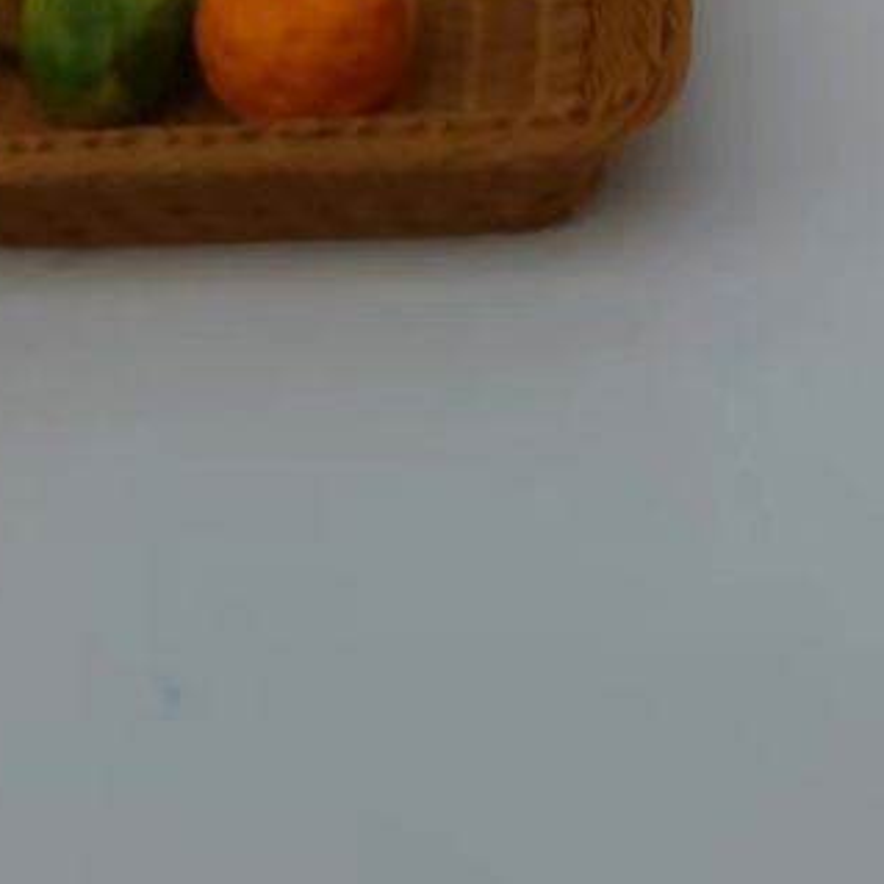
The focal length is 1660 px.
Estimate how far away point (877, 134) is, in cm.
56.6
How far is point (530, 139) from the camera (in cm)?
50.1
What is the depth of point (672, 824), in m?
0.422
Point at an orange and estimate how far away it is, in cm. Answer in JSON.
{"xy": [297, 6], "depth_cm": 55.4}
